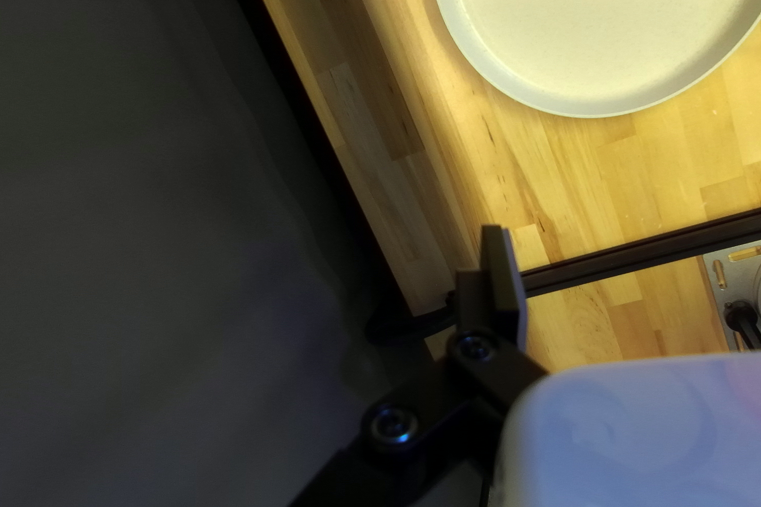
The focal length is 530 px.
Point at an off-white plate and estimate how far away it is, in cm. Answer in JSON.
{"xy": [600, 34], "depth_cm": 41.5}
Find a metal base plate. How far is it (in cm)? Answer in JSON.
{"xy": [722, 287], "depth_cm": 47.7}
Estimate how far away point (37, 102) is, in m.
0.364
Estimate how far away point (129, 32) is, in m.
0.456
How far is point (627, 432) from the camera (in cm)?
6.8
